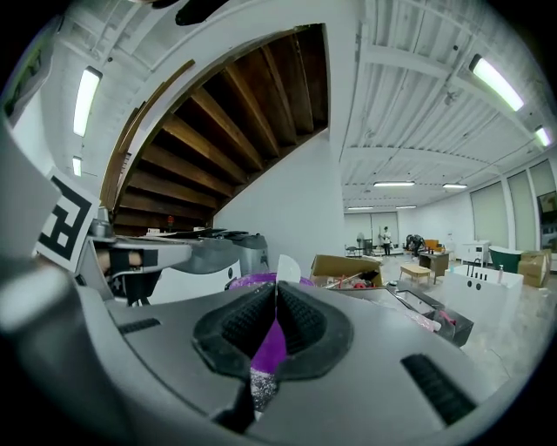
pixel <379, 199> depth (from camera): 3.71 m
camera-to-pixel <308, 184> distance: 1.57 m
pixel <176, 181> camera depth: 1.12 m
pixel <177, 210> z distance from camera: 1.35 m
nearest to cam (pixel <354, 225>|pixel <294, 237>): pixel <294, 237>
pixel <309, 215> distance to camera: 1.57 m
